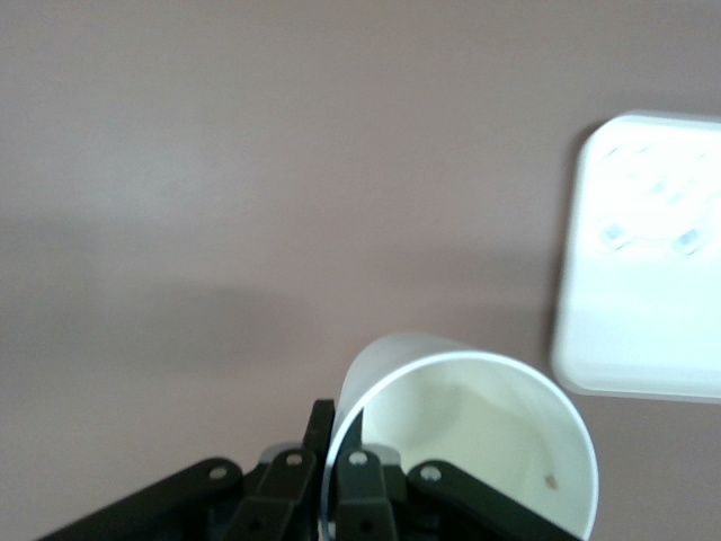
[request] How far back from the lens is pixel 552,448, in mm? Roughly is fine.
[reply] About 150mm.
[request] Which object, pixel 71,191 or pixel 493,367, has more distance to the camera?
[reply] Pixel 71,191.
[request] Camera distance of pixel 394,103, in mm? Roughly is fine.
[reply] About 340mm.
